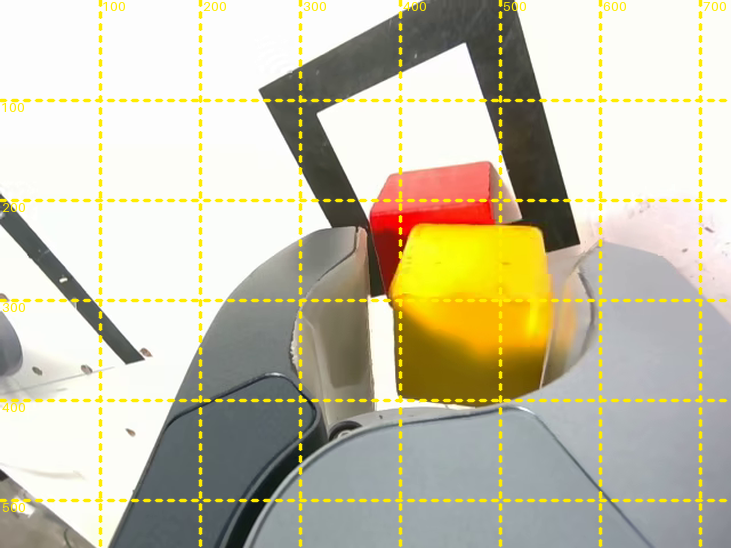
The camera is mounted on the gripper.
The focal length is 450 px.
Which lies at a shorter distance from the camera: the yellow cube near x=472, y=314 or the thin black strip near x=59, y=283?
The yellow cube.
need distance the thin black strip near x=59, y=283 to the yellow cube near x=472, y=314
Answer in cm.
26.8 centimetres.
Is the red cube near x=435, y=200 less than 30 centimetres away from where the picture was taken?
Yes.
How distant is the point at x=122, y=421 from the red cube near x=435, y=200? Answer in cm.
31.8 centimetres.
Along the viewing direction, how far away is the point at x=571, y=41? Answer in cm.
14.3 centimetres.
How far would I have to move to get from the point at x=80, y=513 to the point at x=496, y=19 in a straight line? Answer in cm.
57.4 centimetres.
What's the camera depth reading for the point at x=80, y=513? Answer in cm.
46.4 centimetres.
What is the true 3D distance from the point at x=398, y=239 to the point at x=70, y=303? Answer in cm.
23.7 centimetres.
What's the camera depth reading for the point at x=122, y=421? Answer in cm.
34.1 centimetres.
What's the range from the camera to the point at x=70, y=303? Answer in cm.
27.8 centimetres.
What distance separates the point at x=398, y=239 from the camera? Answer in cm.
14.8 centimetres.
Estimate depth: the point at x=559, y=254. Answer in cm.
18.2 centimetres.
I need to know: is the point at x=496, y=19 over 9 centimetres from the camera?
Yes.
